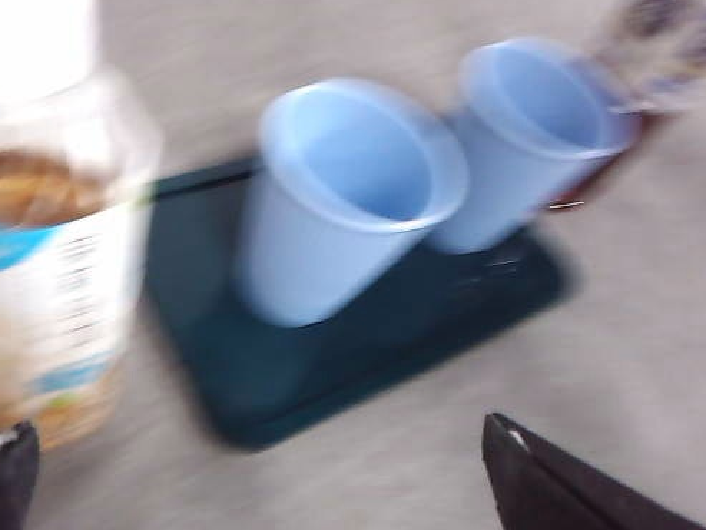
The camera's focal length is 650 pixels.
> left or right of the gripper, the tray near <338, 353>?
right
> left or right of the gripper, the pale bottle near <23, 222>?
left
> Quick one: depth of the tray near <338, 353> (mm)?
353
> In gripper-forward terms, how far away is the pale bottle near <23, 222> from the tips (mm)?
42
